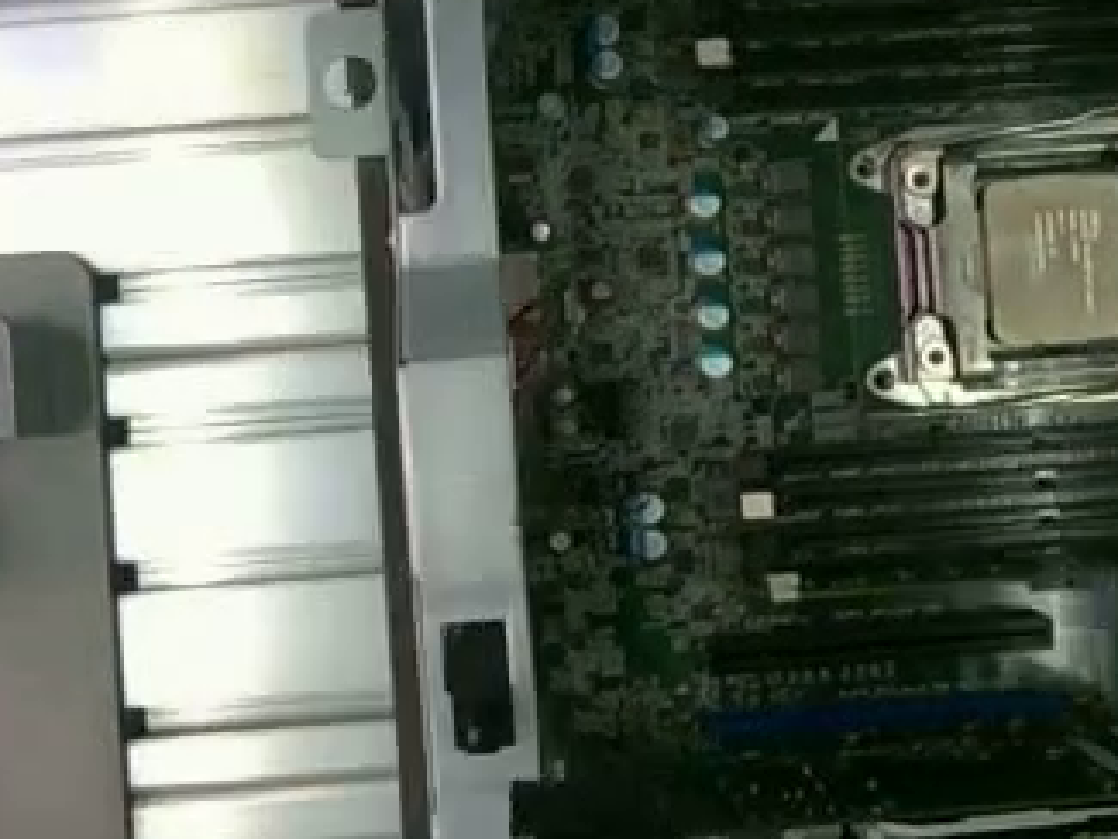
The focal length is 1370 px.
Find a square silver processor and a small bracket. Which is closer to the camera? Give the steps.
Square silver processor: at (1054, 273), depth ≈ 35.3 cm
Small bracket: at (345, 39), depth ≈ 22.4 cm
Comparison: 22.4 < 35.3
Answer: small bracket
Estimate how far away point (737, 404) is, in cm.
35.8
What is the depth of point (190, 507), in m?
0.373
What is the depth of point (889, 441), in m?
0.356
